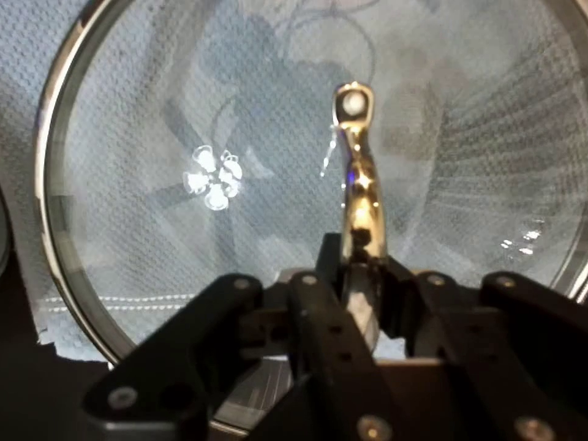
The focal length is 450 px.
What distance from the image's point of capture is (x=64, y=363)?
1.165ft

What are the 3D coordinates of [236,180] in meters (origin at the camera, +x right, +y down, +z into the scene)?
(-0.038, -0.026, 0.288)

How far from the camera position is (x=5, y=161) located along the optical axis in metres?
0.269

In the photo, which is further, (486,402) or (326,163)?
(326,163)

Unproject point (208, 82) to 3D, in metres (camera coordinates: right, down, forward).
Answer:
(-0.050, -0.081, 0.260)

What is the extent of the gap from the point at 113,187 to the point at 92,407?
8.99 inches

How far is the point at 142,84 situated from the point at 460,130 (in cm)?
19.2

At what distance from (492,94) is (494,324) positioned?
0.204 metres

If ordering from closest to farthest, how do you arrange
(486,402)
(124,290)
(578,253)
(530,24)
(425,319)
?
(486,402) → (425,319) → (578,253) → (530,24) → (124,290)

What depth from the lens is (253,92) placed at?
264 millimetres

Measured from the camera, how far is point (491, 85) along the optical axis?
0.266 meters

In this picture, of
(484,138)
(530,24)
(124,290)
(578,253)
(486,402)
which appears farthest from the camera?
(124,290)

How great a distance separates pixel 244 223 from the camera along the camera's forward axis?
0.996 feet

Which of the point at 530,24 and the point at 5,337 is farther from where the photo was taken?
the point at 5,337

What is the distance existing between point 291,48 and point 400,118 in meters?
0.078

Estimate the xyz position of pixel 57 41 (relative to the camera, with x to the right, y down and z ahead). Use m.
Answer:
(-0.133, -0.101, 0.246)

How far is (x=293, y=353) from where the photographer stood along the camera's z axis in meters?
0.122

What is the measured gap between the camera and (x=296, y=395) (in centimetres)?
8.8

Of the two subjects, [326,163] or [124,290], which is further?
[124,290]

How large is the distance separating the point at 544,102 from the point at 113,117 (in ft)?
0.822

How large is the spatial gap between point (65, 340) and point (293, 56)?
267 mm

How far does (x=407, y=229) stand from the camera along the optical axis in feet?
1.018

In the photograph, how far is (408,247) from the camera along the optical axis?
316 millimetres
